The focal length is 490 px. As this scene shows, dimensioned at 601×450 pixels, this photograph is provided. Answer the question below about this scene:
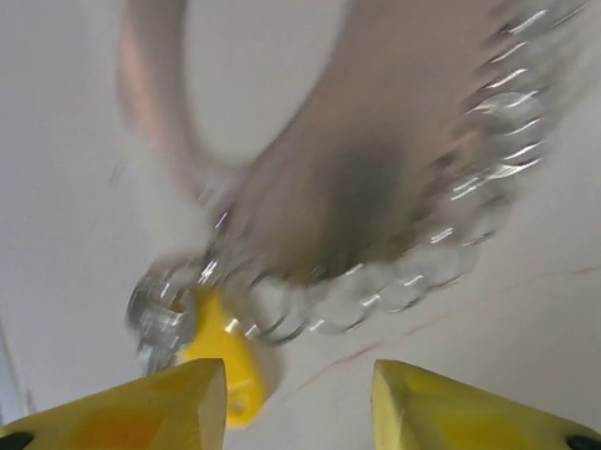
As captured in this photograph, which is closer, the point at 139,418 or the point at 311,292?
the point at 139,418

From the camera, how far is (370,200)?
15.6 cm

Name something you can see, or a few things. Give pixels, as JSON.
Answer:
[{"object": "yellow-headed key", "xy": [228, 363]}, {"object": "keyring", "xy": [483, 147]}]

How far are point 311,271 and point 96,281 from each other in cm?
7.4

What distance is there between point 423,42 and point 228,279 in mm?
98

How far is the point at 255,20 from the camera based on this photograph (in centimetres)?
15.2

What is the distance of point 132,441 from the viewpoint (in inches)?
2.87

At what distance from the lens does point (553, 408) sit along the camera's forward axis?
6.29 inches

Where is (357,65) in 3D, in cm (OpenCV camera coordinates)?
(1.8, -5.0, 15.1)

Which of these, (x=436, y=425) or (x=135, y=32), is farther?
(x=135, y=32)

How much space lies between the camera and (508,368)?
0.523ft

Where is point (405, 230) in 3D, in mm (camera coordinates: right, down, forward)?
(33, 2, 156)

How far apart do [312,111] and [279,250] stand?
0.151 feet

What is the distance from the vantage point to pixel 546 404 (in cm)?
16.0

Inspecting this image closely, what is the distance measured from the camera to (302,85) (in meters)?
0.15

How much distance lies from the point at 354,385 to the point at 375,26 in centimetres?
11.6

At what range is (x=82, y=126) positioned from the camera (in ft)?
0.53
